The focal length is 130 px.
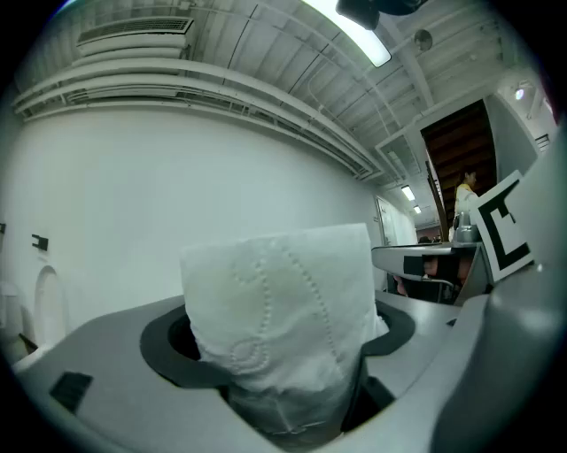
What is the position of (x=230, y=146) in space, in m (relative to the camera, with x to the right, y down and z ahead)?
(-0.527, -0.784, 1.160)

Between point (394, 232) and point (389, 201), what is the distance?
3.185 feet

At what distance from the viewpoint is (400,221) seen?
11.671ft

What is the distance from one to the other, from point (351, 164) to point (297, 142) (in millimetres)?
1099

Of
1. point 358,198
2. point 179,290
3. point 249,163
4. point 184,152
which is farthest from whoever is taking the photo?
point 358,198

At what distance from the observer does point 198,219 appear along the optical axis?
88.6 centimetres

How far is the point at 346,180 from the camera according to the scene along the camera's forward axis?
7.086 ft

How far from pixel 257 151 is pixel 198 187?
725mm

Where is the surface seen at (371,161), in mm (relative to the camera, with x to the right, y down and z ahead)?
(1474, -1081, 1895)

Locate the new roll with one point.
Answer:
(278, 310)

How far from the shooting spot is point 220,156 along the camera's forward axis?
108.4 centimetres

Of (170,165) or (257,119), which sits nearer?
(170,165)

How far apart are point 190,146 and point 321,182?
1.561 m

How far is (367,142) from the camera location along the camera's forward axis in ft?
6.286

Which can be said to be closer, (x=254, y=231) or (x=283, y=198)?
(x=254, y=231)

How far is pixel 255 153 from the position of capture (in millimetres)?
1292

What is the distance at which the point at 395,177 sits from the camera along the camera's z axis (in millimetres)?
2496

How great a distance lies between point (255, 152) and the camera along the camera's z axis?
1.295 meters
